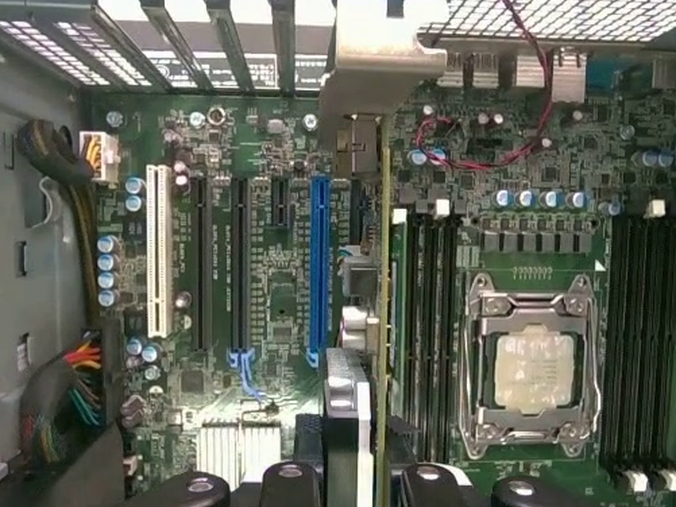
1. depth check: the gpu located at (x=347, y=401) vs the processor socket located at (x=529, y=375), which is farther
The processor socket.
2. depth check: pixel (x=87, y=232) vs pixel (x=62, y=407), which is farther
Pixel (x=87, y=232).
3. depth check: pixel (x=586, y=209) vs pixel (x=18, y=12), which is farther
Pixel (x=586, y=209).
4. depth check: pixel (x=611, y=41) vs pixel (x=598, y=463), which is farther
Pixel (x=598, y=463).
